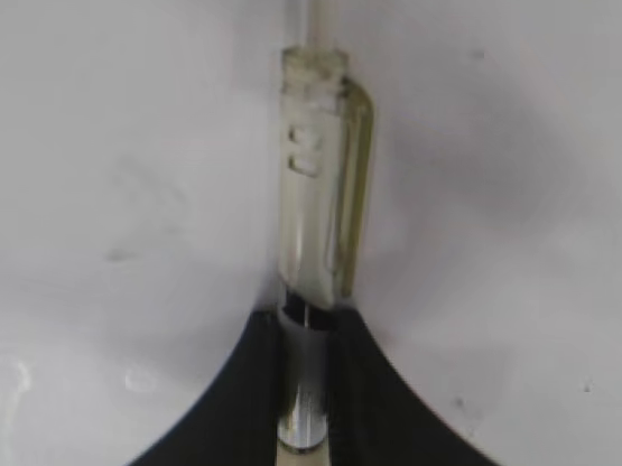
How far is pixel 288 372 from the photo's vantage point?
109mm

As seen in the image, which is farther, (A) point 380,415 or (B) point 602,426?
(B) point 602,426

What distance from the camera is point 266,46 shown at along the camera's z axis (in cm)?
8.4

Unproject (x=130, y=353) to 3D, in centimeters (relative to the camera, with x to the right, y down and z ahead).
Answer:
(-3.8, 2.5, 11.7)

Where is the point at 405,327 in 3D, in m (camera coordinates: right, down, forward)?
(0.019, 0.019, 0.114)

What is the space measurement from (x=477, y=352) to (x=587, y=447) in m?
0.04

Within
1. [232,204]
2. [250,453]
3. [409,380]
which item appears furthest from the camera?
[409,380]

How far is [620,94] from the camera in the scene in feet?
0.29

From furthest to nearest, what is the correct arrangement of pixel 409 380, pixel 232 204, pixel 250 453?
pixel 409 380 → pixel 232 204 → pixel 250 453

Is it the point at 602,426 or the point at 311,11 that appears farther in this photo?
the point at 602,426

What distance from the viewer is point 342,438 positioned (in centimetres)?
9.1

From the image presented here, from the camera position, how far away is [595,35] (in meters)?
0.09

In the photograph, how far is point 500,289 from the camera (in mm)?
109

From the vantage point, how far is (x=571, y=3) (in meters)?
0.08

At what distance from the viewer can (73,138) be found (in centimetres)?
9.4

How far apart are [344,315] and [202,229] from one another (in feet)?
0.11

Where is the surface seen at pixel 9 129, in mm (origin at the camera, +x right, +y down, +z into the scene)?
(-51, -18, 93)

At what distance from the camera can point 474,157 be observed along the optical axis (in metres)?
0.10

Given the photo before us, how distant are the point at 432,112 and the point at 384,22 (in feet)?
0.06

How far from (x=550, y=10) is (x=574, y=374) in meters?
0.08

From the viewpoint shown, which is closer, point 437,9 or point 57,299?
point 437,9

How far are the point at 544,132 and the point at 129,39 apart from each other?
6.9 cm

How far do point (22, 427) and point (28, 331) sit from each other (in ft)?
0.10
